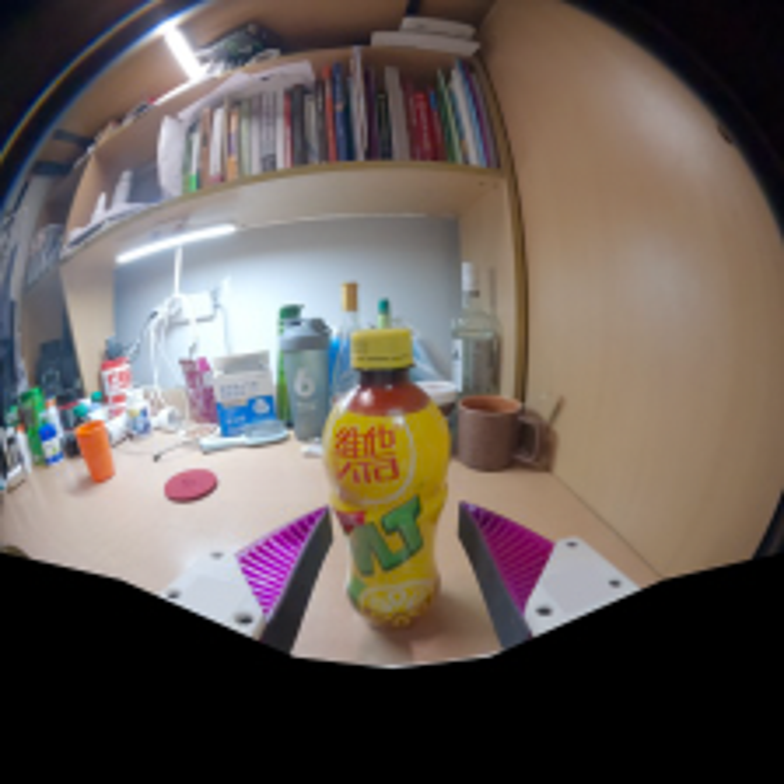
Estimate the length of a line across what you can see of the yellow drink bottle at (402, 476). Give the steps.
Actual size ≈ 5.4 cm
Endpoints: (330, 476), (446, 476)
Apparent size = 446 - 330 = 116 px
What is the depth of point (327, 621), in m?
0.179
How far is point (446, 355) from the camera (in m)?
0.830
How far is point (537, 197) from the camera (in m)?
0.349
